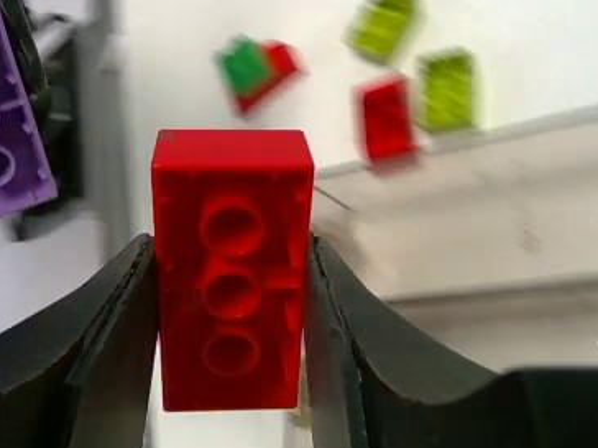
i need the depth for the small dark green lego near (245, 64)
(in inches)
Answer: The depth is 18.7 in.
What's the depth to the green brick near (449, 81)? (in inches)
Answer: It's about 15.4 in away.
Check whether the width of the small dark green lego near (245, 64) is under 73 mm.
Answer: yep
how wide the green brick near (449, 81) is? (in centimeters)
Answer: I'd put it at 3.2 cm.
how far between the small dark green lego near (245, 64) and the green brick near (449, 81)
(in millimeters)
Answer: That's roughly 154 mm.
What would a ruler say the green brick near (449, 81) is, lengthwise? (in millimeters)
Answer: Approximately 51 mm.
